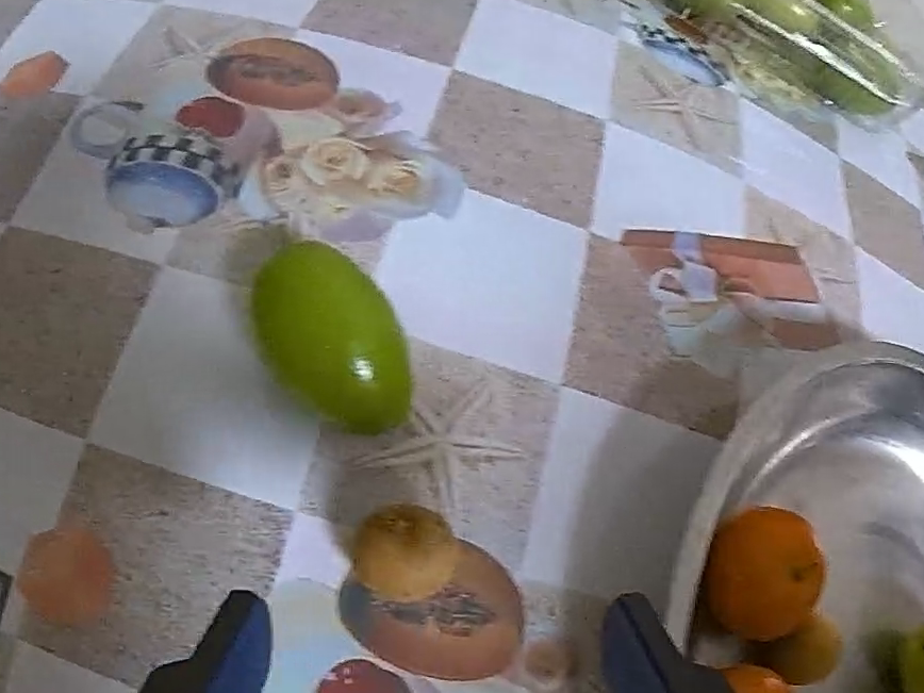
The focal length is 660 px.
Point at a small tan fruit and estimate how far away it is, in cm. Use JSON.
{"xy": [403, 546], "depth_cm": 16.0}
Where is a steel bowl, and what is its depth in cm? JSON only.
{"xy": [911, 489], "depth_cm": 21.6}
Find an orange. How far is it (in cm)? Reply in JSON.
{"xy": [764, 575], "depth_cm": 16.4}
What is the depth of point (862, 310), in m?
0.24
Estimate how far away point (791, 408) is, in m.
0.18
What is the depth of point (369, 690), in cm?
16.7
